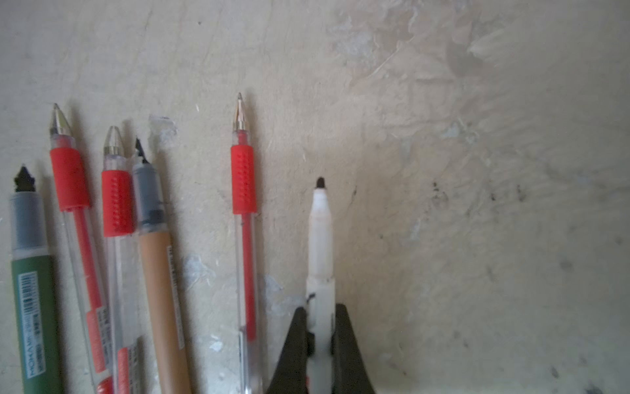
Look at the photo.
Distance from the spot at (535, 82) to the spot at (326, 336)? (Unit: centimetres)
Around 14.0 centimetres

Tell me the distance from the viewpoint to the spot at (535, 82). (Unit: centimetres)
Around 10.4 centimetres

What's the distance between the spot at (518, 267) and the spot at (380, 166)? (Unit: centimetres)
Around 7.1 centimetres

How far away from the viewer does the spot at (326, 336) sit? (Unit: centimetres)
Around 7.5 centimetres

